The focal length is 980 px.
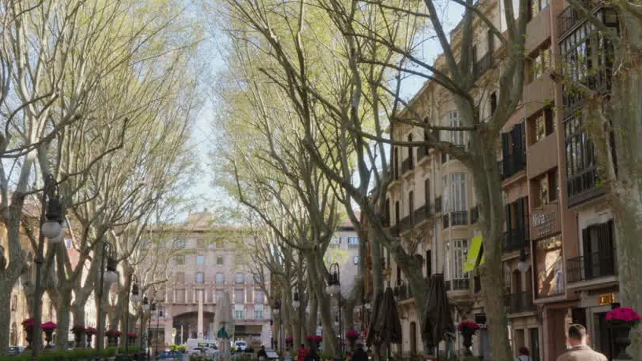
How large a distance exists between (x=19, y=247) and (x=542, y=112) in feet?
71.8

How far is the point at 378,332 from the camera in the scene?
93.7 feet

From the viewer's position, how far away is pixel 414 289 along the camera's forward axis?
24.5 metres

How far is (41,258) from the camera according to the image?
78.0 feet

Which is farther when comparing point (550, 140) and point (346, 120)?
point (550, 140)

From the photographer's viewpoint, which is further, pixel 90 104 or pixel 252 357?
pixel 252 357

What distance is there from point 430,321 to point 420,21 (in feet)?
24.6

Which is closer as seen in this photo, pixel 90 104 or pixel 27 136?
pixel 27 136

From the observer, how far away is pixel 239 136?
3993 centimetres

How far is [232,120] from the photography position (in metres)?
39.0

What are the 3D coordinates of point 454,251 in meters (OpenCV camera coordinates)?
(6.36, 3.39, 47.33)

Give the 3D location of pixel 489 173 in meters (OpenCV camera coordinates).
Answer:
(3.27, -0.13, 19.27)

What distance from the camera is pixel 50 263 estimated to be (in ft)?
84.8

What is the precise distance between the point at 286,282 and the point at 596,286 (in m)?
22.2

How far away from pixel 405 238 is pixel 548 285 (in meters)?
19.8

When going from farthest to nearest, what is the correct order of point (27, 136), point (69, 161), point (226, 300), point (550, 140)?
point (226, 300)
point (550, 140)
point (69, 161)
point (27, 136)

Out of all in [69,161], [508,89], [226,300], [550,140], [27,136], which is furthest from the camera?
[226,300]

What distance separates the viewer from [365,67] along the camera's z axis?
83.7 ft

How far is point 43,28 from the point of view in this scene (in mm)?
21267

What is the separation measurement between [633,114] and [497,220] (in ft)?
14.2

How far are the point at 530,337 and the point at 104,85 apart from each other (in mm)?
20674

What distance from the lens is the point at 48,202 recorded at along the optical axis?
20449mm

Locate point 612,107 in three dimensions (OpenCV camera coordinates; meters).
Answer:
(4.64, -1.16, 15.93)
